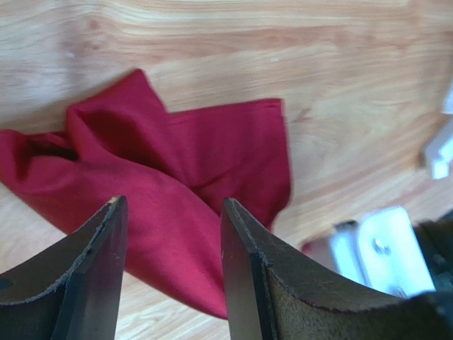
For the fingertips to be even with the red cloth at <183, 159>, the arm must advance 0.087 meters.
